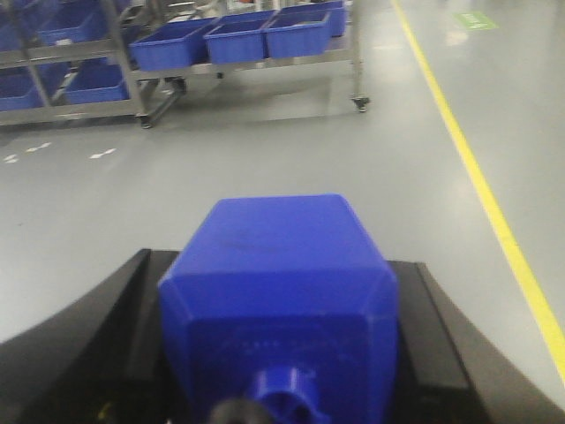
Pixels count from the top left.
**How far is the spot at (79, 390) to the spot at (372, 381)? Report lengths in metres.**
Straight line: 0.049 m.

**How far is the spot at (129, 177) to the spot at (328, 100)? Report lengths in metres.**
Straight line: 1.339 m.

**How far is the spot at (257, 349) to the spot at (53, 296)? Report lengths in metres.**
Straight line: 1.799 m.

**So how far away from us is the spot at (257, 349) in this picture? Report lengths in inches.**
Roughly 3.0 in.

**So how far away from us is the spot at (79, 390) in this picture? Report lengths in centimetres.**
6.9 cm, roughly.

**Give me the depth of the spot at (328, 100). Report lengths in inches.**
About 110.7 in from the camera.

